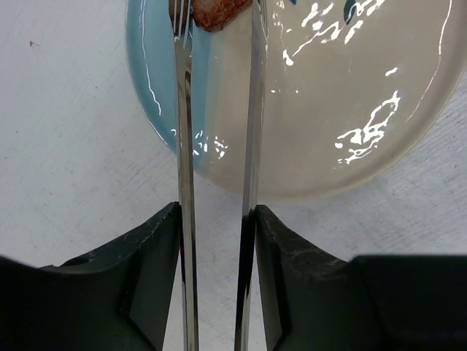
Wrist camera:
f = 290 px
How far would the fingers have to move in a straight line to touch the plate at x=363, y=73? (Unit: millimetres) Leave out the unit.
120

